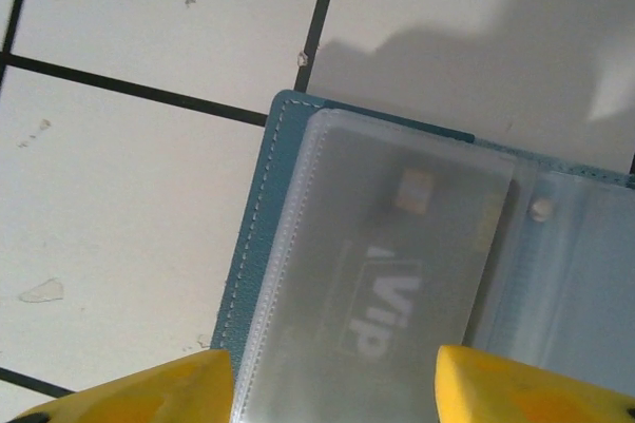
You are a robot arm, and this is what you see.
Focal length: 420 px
1. If the image gets a direction arrow showing which way the tiles at (122, 193) must move to reach the gripper, does it point right or left? Format: JSON
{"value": "right"}
2. If this photo were flipped left-to-right, would the frosted sleeve at (293, 320) be to the left or right of the tiles at (122, 193)? Format: JSON
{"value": "left"}
3. Looking through the camera, which side of the VIP card at (397, 287) does the frosted sleeve at (293, 320) sit on, right or left? Format: JSON
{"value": "left"}
4. With y growing downward, would a filter keeping objects whose y is greater than the y of the tiles at (122, 193) keep the frosted sleeve at (293, 320)? Format: JSON
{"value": "yes"}
